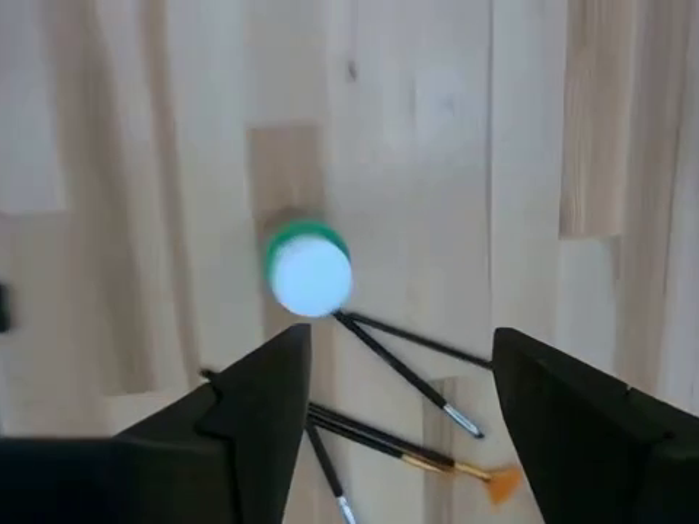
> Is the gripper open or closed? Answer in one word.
Open
> The green bottle near <309, 272> to the spot at pixel <165, 473>, how far, in centimeters? Number only.
11.7
> Is the green bottle near <309, 272> farther from the camera than the spot at pixel <195, 334>, or is it the other way around?
spot at pixel <195, 334>
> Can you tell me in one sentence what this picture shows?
A black gripper is over a light wooden surface with several dark-handled brushes scattered on it and a round white-topped object with a green rim.
> What's the range from the camera to the brushes near <402, 370>, in centimeters? Number only.
27.9
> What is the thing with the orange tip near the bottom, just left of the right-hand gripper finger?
It is a paintbrush with fanned-out orange bristles.
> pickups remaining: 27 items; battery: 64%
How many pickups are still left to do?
There are 27 items left to pick up.
